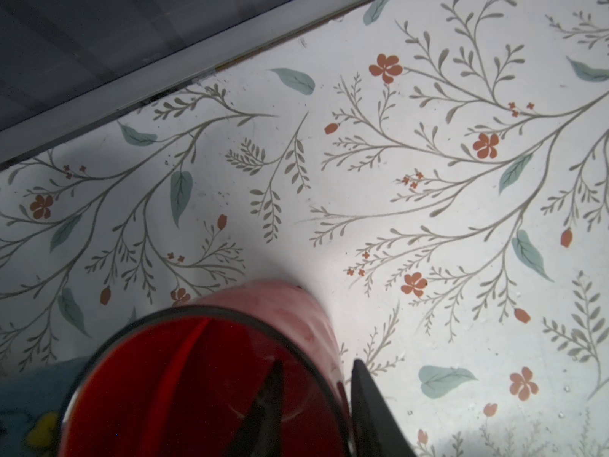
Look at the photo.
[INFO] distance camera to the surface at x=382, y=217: 15cm.
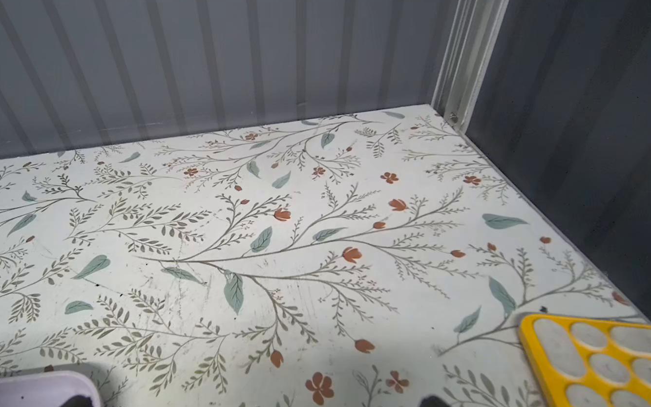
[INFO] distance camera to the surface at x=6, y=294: 22cm.
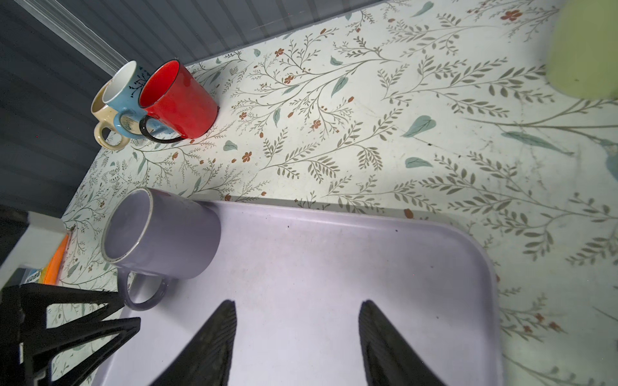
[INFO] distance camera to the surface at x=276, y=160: 28cm.
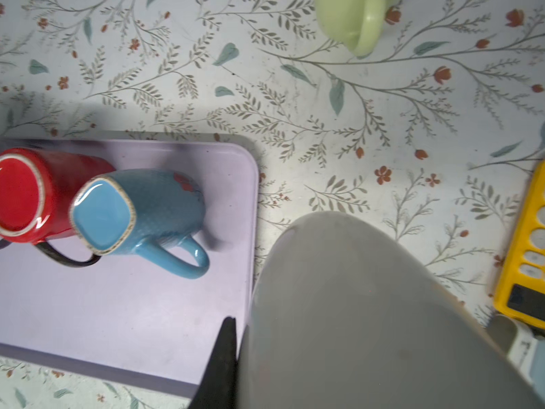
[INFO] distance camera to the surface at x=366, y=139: 25cm.
